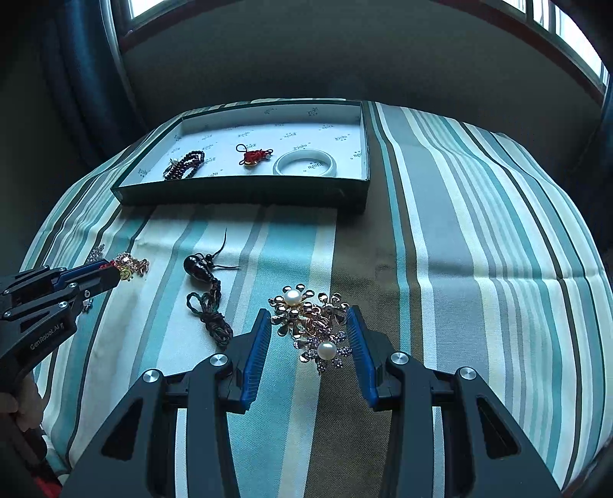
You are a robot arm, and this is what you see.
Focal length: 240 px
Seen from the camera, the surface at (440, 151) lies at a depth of 27.6 centimeters.
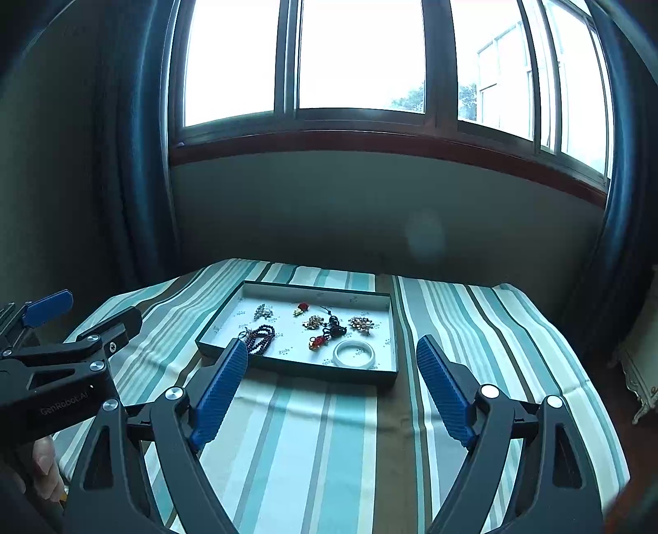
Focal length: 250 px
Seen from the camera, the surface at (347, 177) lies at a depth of 79.1 centimeters.
